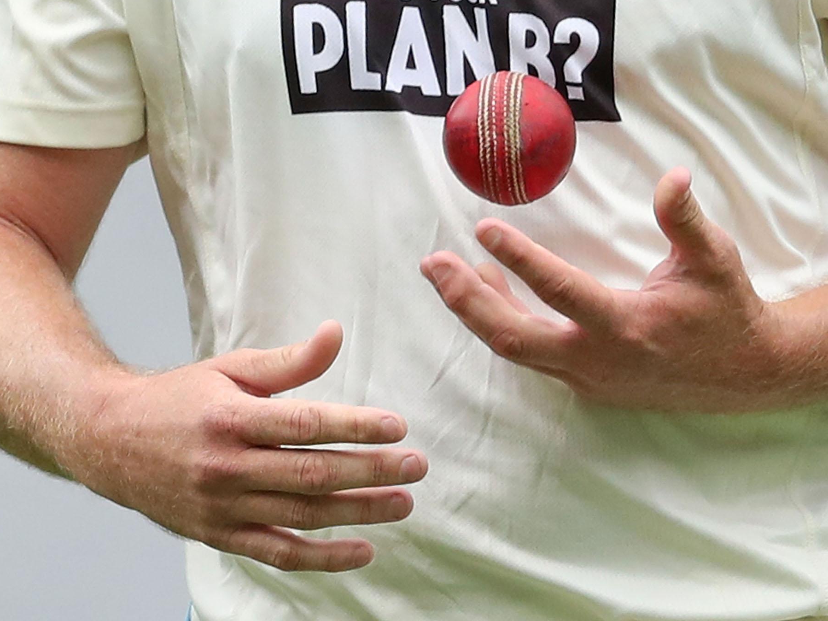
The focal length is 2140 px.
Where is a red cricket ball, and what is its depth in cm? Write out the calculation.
Pixel: (509, 138)
Edges: (457, 96), (562, 179)
Size in the image = sqrt((562 - 457)**2 + (179 - 96)**2) = 134 px
Physical size ~ 7.2 cm
Depth = focal length * physical size / size in the image = 2140 * 7.2 / 134 = 115.0 cm
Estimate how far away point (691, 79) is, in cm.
119.9
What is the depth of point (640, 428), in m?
1.206
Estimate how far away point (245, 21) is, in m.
1.208
